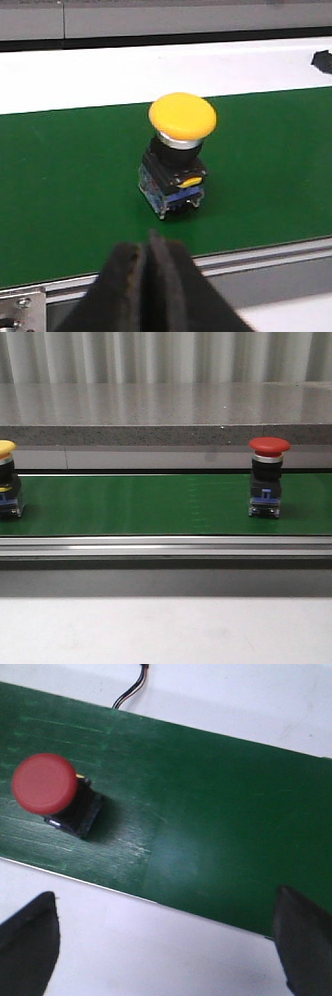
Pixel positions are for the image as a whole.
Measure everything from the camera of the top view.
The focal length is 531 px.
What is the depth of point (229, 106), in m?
0.426
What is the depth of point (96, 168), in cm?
36.6
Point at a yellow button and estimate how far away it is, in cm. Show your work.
Location: (181, 117)
Endpoints: (149, 117), (216, 117)
Size in pixels = 216 - 149 = 67 px
True size ≈ 3.7 cm
Distance = focal length · true size / size in pixels = 531 · 3.7 / 67 = 29.3 cm
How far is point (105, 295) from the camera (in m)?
0.093
